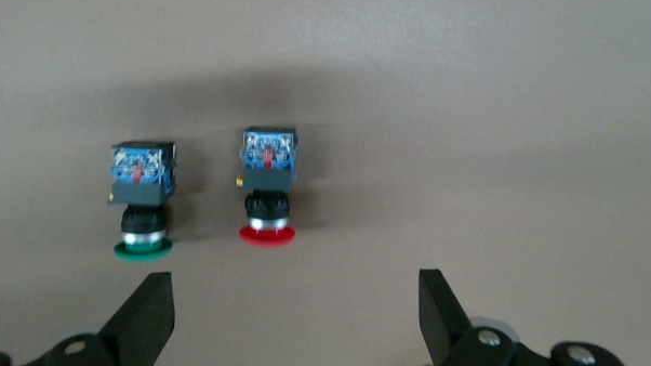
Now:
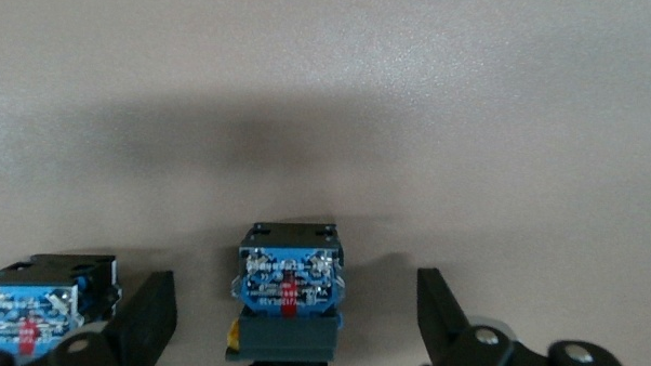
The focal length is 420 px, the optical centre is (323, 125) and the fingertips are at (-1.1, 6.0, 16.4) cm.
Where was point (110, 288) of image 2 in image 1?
[172, 159]
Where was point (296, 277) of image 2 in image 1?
[271, 148]
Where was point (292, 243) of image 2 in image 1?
[271, 131]
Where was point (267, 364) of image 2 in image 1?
[258, 190]
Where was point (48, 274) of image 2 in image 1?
[145, 145]
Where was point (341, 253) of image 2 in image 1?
[295, 138]
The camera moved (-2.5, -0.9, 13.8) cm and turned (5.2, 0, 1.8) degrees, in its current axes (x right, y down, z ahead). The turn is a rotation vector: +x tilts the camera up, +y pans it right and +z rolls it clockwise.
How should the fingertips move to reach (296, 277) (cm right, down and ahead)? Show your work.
Same point in image 1: (271, 148)
Lens distortion: small
Corrected for the turn = (271, 148) rotated by (-5.2, 0, -1.8) degrees = (272, 188)
Shift in y = 188 − 277 = -89 px
Pixels from centre = 188 − 125 = 63 px
Depth = (focal length × move down − pixels from centre × move ahead) / shift = (420 × (-0.9) − 63 × 13.8) / (-89) = (-378 − 869.4) / (-89) = -1247.4 / (-89) = 14.0 cm
Right of the camera = (x − centre x) × depth / focal length = (296 − 323) × 14.0 / 420 = -0.9 cm
Down from the camera = (y − centre y) × depth / focal length = (277 − 125) × 14.0 / 420 = 5.1 cm
From the fingertips = (right, down, depth) − fingertips = (-0.9, 5.1, 14.0) − (-1.1, 6.0, 16.4) = (0.2, -0.9, -2.4) cm
Would closing now pinch that exact spot? maybe
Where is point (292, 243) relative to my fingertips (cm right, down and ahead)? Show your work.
Same point in image 1: (271, 131)
Lens distortion: small
Corrected for the turn = (271, 131) rotated by (-5.2, 0, -1.8) degrees = (272, 171)
Shift in y = 171 − 243 = -72 px
Pixels from centre = 171 − 125 = 46 px
Depth = (focal length × move down − pixels from centre × move ahead) / shift = (420 × (-0.9) − 46 × 13.8) / (-72) = (-378 − 634.8) / (-72) = -1012.8 / (-72) = 14.1 cm
Right of the camera = (x − centre x) × depth / focal length = (292 − 323) × 14.1 / 420 = -1.0 cm
Down from the camera = (y − centre y) × depth / focal length = (243 − 125) × 14.1 / 420 = 4.0 cm
From the fingertips = (right, down, depth) − fingertips = (-1.0, 4.0, 14.1) − (-1.1, 6.0, 16.4) = (0.1, -2.0, -2.3) cm
Would closing now pinch that exact spot? no
